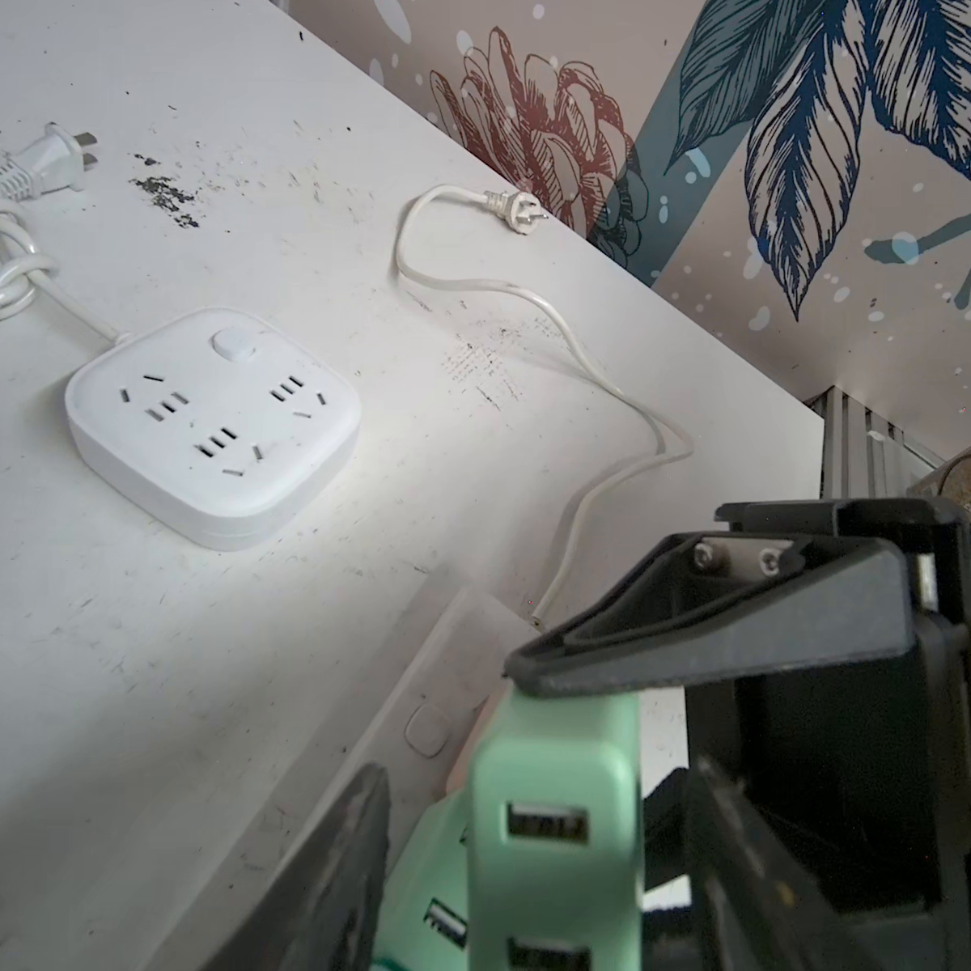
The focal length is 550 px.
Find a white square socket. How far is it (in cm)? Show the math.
Position in the image: (212, 419)
Endpoints: (145, 509), (274, 329)
Apparent span = √((274 - 145)² + (509 - 329)²) = 221 px
Actual span ≈ 10.0 cm
Depth = focal length × actual span / apparent span = 550 × 10.0 / 221 = 24.9 cm
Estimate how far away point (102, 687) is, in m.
0.196
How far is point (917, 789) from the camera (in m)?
0.113
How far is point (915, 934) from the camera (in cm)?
10.5
